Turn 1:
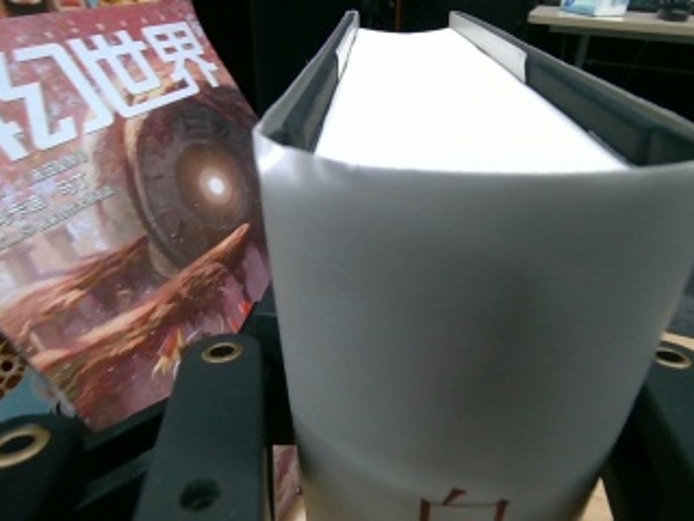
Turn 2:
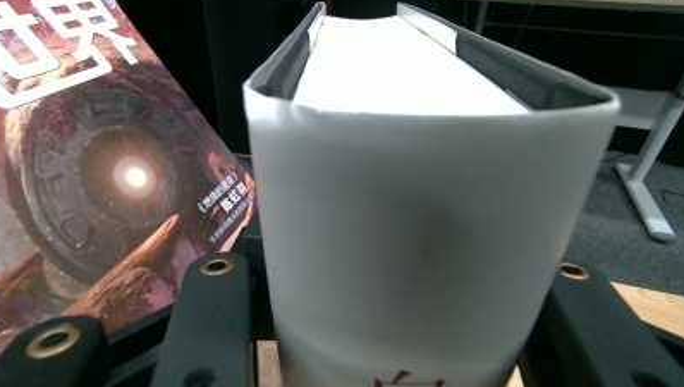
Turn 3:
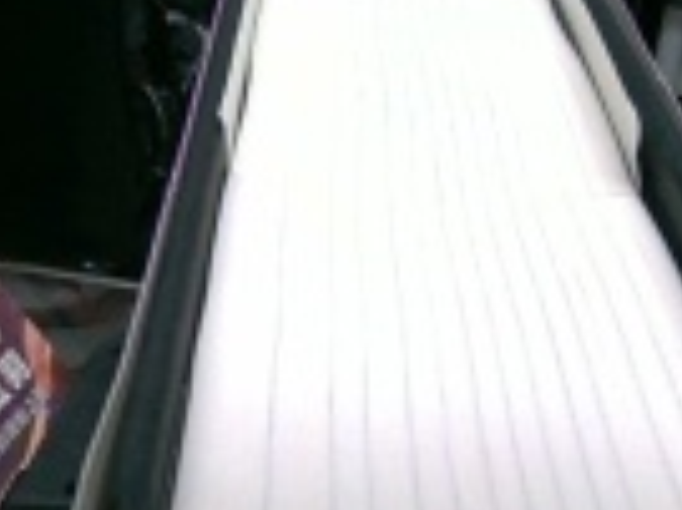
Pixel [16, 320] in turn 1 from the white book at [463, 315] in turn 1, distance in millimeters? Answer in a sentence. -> It's about 195 millimetres.
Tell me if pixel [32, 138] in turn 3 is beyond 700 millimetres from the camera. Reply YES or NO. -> YES
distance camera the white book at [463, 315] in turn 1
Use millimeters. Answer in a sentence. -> I'd estimate 46 millimetres.
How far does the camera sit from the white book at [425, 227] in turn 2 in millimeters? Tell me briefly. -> About 46 millimetres from the camera.
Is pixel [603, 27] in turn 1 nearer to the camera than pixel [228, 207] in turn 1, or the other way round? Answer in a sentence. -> It looks like pixel [228, 207] in turn 1 is nearer.
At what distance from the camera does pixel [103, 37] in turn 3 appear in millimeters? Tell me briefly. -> Roughly 1354 millimetres.
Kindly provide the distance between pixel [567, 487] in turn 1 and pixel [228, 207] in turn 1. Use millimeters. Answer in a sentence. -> That's roughly 236 millimetres.
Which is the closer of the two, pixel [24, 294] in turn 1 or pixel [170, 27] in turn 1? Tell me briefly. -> Should be pixel [24, 294] in turn 1.
